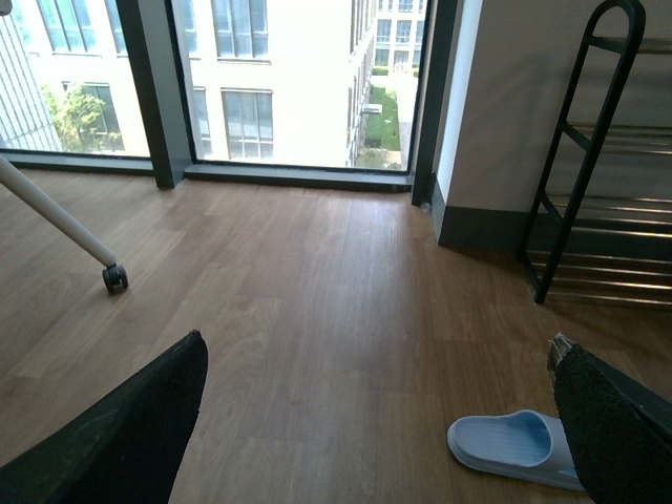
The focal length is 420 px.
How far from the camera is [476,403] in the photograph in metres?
0.671

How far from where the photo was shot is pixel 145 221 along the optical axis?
121.2 cm

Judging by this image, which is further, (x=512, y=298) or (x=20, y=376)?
(x=512, y=298)

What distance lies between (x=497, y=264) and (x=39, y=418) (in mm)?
960

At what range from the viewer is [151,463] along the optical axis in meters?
0.077

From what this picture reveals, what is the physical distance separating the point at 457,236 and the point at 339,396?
0.593 meters

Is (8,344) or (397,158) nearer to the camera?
(8,344)

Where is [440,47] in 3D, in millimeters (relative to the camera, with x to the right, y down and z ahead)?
(275, -553, 1095)

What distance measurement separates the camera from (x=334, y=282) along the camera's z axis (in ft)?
3.104

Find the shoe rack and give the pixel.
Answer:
[599,210]

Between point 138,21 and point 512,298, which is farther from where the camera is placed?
point 138,21

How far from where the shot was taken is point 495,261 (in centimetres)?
102.9

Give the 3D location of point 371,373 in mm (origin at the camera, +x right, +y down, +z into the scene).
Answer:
(61, 198, 720)

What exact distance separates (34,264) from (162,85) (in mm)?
683

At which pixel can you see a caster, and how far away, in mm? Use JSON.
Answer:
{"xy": [108, 275], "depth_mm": 898}

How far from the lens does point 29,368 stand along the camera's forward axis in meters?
0.726

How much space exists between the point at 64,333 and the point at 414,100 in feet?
4.062

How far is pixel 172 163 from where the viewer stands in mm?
1444

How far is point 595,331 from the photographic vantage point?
815mm
